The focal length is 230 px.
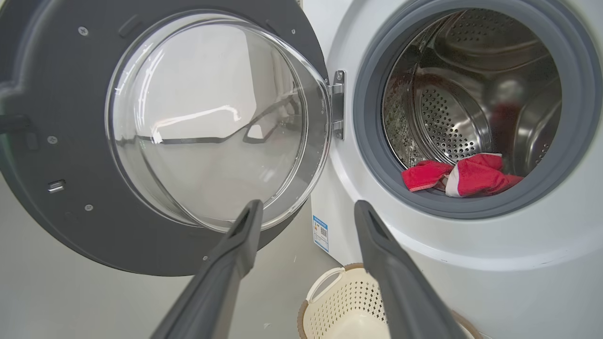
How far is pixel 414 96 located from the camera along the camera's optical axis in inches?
28.42

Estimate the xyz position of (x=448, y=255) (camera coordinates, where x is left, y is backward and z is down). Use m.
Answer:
(-0.260, -0.396, 0.120)

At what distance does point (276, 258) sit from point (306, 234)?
0.148 meters

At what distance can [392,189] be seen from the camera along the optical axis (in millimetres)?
457

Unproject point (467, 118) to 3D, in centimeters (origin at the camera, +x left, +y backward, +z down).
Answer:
(-45.8, -61.8, -19.0)

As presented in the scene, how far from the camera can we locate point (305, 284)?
66.0 cm

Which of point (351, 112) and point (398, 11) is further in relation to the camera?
point (351, 112)

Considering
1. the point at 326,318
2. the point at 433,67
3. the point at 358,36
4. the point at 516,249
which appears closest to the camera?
the point at 516,249

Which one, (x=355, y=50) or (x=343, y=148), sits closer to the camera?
(x=355, y=50)

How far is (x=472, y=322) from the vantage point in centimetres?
38.8

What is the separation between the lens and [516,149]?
54.0cm

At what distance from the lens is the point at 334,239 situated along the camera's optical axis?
653 mm

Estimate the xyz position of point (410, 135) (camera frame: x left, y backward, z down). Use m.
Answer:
(-0.354, -0.737, -0.167)

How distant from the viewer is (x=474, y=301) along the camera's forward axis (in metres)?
0.373

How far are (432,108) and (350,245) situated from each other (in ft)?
1.606

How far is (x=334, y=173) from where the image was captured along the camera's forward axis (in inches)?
21.92

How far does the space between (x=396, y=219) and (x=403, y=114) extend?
0.396 m

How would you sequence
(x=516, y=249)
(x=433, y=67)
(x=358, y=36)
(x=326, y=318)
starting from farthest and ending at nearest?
(x=433, y=67) > (x=326, y=318) > (x=358, y=36) > (x=516, y=249)

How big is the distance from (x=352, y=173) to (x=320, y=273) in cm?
33.8

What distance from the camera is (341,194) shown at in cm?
56.2

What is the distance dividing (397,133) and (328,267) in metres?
0.461

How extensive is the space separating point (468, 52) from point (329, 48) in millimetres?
393
